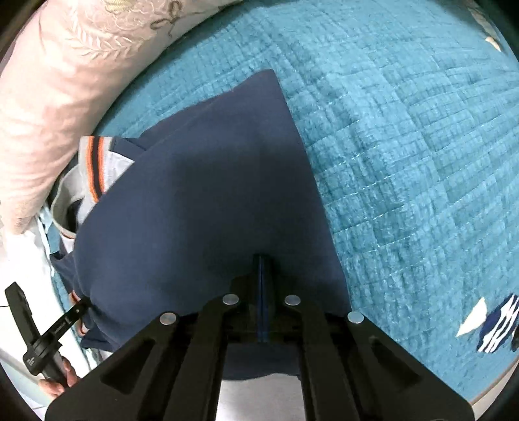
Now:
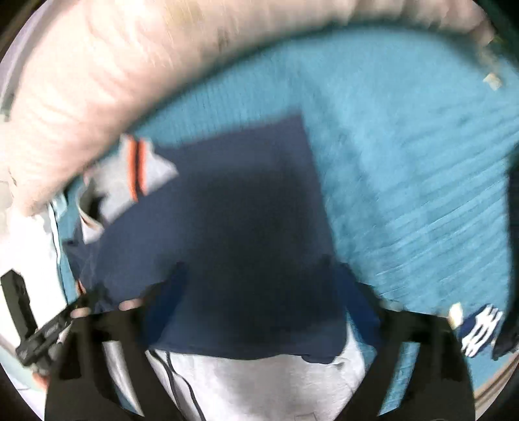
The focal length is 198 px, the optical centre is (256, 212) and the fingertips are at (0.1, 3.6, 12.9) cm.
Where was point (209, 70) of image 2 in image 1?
[167, 51]
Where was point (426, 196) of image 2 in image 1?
[443, 169]
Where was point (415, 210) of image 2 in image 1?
[432, 189]
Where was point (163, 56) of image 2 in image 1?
[114, 44]
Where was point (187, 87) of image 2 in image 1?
[148, 72]
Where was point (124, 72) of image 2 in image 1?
[74, 68]
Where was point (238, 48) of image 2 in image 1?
[197, 15]
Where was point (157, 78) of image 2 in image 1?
[110, 69]
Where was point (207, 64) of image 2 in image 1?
[162, 44]
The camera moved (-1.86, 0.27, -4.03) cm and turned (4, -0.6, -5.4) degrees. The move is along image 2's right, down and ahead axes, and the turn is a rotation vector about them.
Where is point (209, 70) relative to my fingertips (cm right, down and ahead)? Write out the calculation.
In image 1: (167, 51)
Lens distortion: too large to triangulate
Estimated depth ≈ 19.5 cm
Right of the camera ≈ -5.8 cm
Down from the camera ≈ -17.7 cm
Offset = (right, down, depth) - fingertips = (-5.8, -17.7, 19.5) - (0.1, 3.6, 12.9) = (-5.9, -21.3, 6.6) cm
Would closing now pinch that exact spot? no
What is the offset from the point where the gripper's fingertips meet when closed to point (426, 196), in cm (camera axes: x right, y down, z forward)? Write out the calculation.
In image 1: (443, 169)
Lens distortion: too large to triangulate
Estimated depth ≈ 11.9 cm
Right of the camera ≈ 14.2 cm
Down from the camera ≈ -1.3 cm
Offset = (right, down, depth) - fingertips = (14.2, -1.3, 11.9) - (0.1, 3.6, 12.9) = (14.1, -4.9, -1.0) cm
Would closing now pinch that exact spot? no
